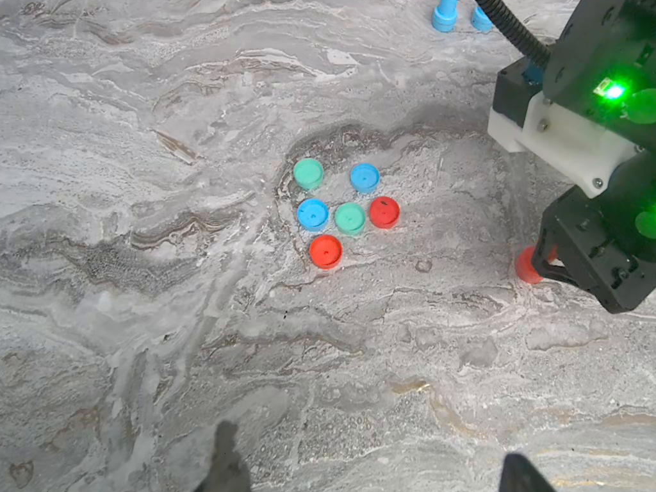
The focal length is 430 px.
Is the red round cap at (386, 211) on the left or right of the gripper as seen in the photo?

Right

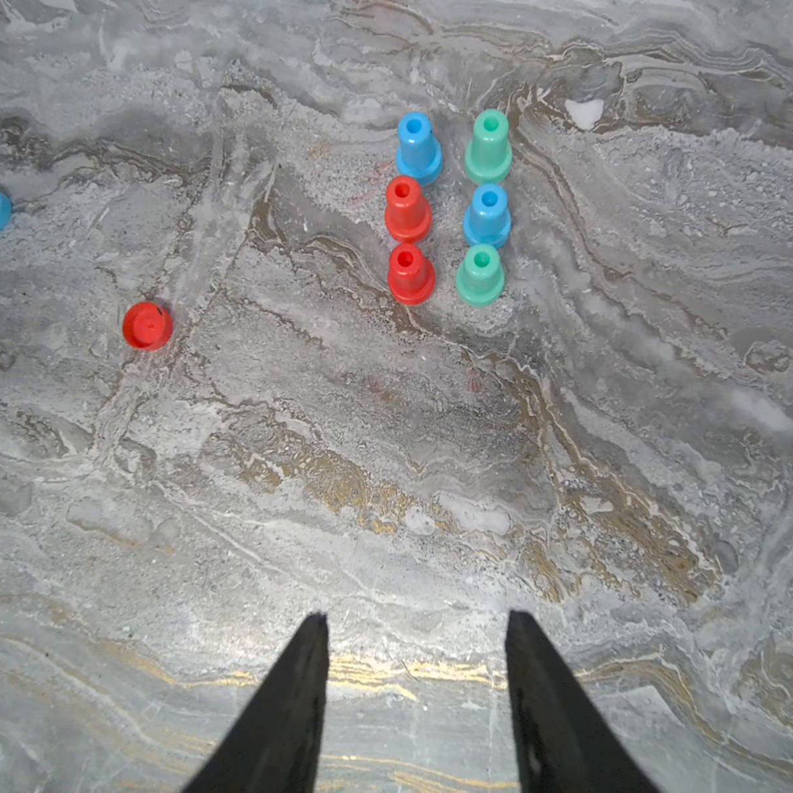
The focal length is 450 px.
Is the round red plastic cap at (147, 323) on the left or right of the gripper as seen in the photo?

Left

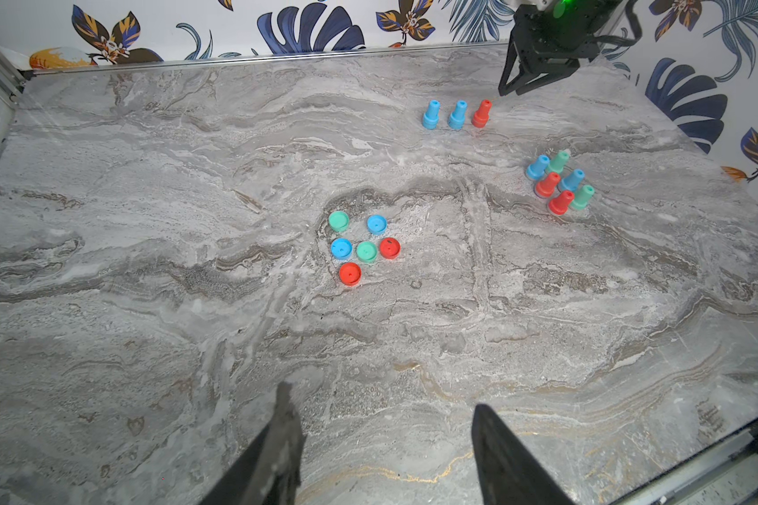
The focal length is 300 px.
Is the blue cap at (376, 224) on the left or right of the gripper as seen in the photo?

Left

